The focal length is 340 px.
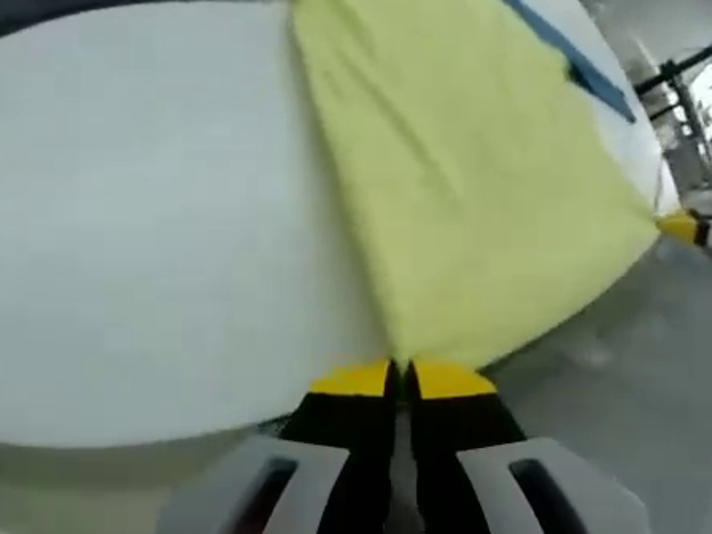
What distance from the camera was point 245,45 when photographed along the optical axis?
15.0 cm

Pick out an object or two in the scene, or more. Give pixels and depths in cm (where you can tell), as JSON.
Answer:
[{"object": "long-sleeved shirt", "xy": [463, 147], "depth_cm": 19.8}, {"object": "white table", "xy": [100, 242]}]

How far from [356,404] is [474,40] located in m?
0.300

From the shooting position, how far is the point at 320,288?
0.481 feet

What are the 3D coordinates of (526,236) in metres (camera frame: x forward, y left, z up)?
(0.188, -0.104, 0.017)

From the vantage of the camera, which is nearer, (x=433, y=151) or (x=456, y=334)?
(x=456, y=334)

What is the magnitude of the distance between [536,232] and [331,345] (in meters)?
0.145

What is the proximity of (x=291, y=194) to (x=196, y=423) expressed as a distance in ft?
0.356

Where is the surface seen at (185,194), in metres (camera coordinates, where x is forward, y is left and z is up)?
(0.129, 0.074, 0.028)

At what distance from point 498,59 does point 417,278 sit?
24.0cm

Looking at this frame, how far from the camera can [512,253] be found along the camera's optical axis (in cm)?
17.8

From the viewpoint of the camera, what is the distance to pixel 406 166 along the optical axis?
17.5 centimetres

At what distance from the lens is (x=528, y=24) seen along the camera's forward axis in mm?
308

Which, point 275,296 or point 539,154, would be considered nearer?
point 275,296

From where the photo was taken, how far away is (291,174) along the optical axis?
0.493 feet

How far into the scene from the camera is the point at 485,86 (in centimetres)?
22.7

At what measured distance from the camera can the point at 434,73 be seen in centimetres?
20.4

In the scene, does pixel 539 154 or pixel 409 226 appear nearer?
pixel 409 226
